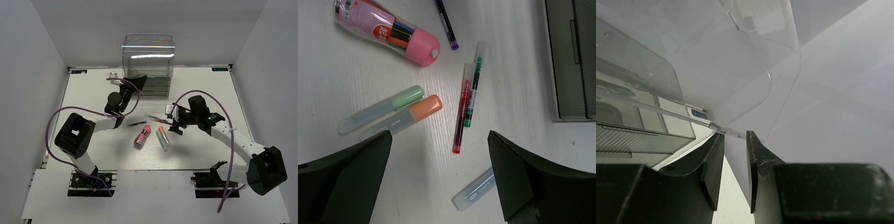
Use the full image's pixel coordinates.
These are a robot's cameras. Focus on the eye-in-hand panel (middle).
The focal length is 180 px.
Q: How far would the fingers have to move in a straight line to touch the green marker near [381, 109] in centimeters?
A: 12.6 cm
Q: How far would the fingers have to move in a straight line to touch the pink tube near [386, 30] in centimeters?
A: 15.8 cm
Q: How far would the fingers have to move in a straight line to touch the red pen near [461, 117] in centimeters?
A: 13.0 cm
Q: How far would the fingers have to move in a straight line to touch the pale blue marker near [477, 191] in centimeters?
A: 16.5 cm
